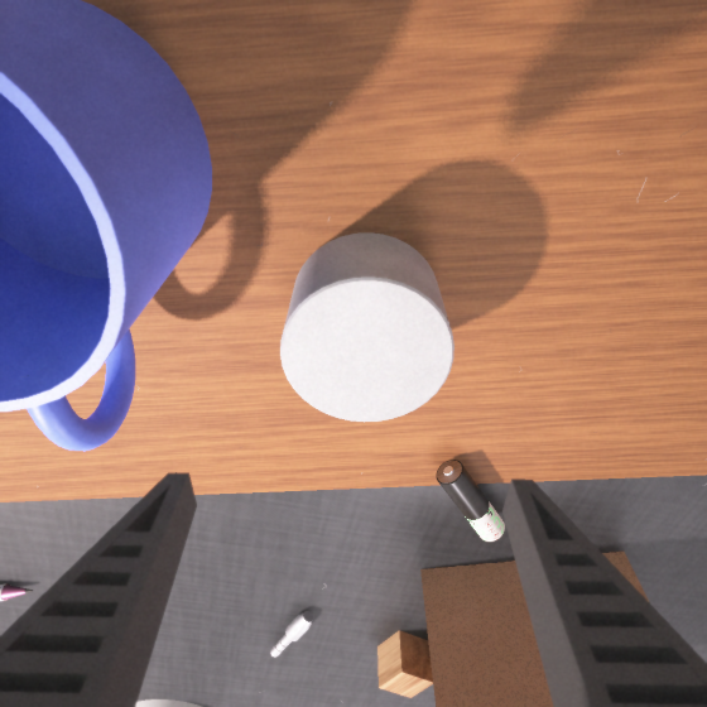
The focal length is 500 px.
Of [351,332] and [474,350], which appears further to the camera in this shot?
[474,350]

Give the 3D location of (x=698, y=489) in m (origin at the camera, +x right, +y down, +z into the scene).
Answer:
(0.177, 0.070, 0.257)

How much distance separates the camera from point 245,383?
0.717 feet

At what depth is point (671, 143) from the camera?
0.163 metres

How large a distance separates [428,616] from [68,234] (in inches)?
9.92

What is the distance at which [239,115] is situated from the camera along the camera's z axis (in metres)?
0.159

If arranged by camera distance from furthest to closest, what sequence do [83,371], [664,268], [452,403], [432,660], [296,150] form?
[432,660], [452,403], [664,268], [296,150], [83,371]

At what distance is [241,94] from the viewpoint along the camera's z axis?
0.512 ft

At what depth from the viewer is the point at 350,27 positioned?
146mm

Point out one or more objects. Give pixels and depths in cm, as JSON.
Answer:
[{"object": "battery", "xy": [470, 500], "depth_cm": 23.8}, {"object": "box", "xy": [487, 635], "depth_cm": 26.0}, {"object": "mug", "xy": [49, 225], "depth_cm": 17.6}, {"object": "cube", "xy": [404, 664], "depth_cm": 31.9}, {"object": "cylinder", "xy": [366, 330], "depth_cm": 15.8}, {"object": "plug", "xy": [293, 631], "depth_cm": 32.0}]

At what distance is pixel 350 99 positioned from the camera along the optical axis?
0.156 m

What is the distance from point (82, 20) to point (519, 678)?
0.304m

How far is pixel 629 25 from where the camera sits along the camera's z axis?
0.145m

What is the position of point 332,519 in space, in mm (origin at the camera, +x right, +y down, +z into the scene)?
(-11, 90, 273)

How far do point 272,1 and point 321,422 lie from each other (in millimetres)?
159

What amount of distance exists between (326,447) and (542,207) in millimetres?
140

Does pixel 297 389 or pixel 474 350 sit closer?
pixel 297 389

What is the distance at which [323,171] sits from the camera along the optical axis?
6.64 inches
